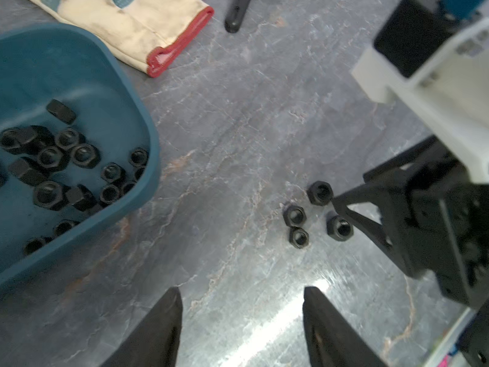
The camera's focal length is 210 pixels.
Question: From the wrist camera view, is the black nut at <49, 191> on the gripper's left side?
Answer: Yes.

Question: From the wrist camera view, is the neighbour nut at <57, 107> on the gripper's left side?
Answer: Yes.

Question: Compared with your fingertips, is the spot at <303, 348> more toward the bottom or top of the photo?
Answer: Bottom.

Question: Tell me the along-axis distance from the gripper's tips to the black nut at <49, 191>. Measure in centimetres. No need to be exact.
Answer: Roughly 10 cm.

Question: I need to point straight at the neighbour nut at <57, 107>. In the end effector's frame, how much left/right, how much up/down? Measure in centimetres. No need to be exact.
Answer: Left 18 cm, up 6 cm.

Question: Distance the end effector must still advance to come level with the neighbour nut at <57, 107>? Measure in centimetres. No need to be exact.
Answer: Roughly 14 cm.

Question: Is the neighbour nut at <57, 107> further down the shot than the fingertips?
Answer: No.

